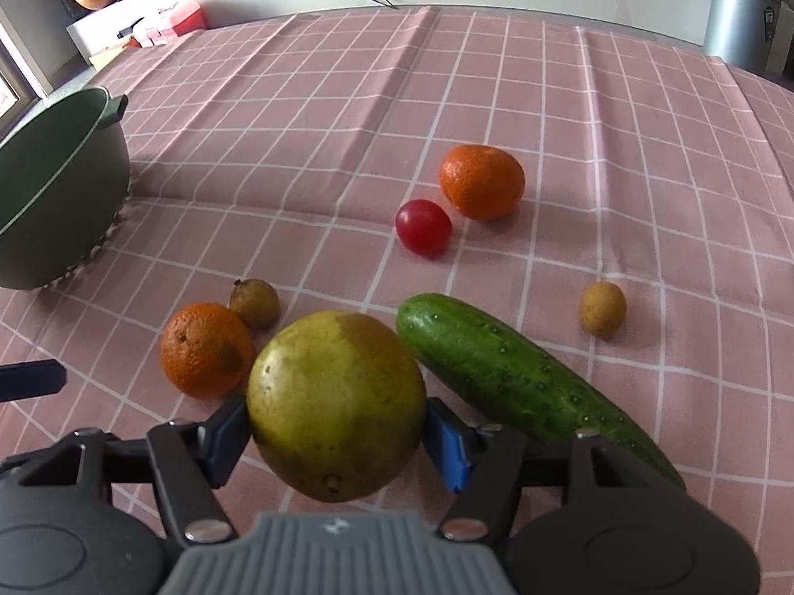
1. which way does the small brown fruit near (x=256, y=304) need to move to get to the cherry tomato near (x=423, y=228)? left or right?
Right
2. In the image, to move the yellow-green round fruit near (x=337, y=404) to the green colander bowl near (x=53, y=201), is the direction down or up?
Up
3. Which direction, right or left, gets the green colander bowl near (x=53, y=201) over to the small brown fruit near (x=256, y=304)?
Right
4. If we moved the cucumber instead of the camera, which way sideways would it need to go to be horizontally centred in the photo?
Left
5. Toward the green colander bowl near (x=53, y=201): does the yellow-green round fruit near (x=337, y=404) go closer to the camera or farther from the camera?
Farther
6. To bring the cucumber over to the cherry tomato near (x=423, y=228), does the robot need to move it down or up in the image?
Up
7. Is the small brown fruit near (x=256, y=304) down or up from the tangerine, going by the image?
Down
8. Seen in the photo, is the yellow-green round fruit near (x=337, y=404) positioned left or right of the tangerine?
Left
